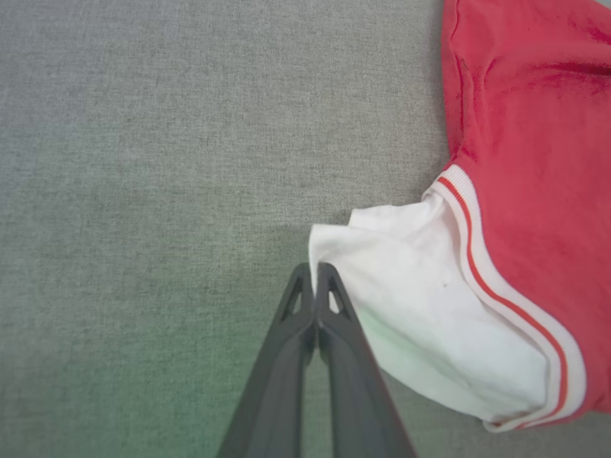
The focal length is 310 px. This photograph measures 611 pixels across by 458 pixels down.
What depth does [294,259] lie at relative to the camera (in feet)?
0.460

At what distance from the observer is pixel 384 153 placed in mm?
161

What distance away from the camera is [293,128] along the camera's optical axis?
6.24 inches

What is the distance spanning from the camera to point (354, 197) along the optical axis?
151 mm

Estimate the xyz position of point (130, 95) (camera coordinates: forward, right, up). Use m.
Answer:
(0.154, -0.086, 0.066)

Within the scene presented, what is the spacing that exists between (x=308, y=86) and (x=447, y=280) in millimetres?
122

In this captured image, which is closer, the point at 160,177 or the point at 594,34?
the point at 160,177

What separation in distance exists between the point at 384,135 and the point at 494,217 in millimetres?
72

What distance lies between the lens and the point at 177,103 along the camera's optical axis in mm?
155

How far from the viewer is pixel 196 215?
140 millimetres

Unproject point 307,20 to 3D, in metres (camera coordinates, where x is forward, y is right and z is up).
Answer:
(0.186, 0.001, 0.128)

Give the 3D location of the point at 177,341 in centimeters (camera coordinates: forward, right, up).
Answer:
(12.7, -5.0, -4.5)

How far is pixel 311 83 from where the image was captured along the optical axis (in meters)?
0.169

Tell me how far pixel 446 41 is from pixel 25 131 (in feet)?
0.753

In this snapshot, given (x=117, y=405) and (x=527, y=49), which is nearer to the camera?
(x=117, y=405)

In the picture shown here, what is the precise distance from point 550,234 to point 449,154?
7.0 cm

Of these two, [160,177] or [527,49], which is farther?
[527,49]

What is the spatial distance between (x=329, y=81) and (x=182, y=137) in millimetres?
84

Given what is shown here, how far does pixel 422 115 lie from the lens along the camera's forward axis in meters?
0.171

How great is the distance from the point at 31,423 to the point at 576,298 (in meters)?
0.246

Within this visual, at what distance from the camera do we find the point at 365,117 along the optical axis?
166mm
